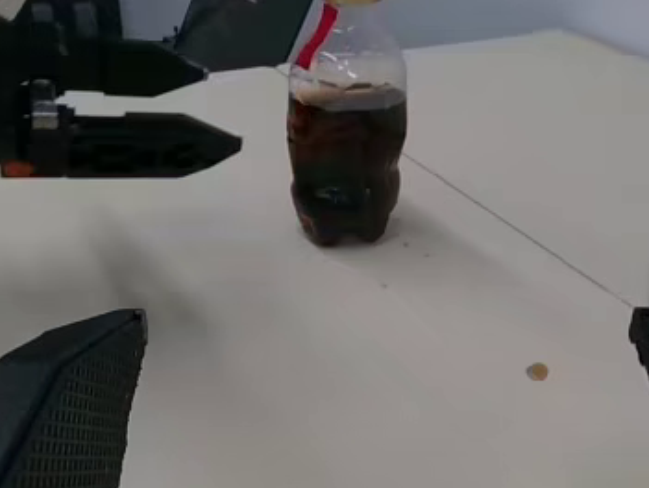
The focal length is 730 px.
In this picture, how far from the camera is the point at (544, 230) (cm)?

~45 centimetres

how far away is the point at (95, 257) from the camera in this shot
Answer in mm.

~404 millimetres

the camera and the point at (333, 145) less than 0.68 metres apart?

yes

